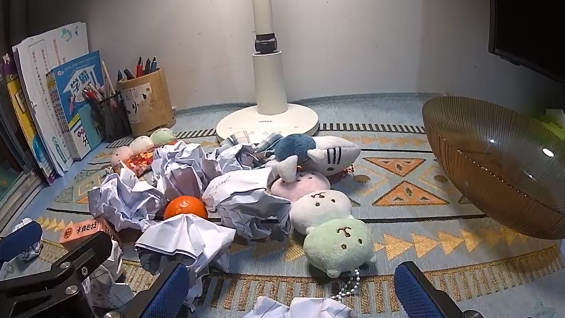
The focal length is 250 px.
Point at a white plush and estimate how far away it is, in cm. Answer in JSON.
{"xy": [319, 208], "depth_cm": 18.5}
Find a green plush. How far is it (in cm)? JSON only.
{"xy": [339, 242], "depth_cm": 15.9}
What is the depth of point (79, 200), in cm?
27.2
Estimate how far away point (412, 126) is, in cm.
36.5
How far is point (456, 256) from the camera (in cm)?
16.8
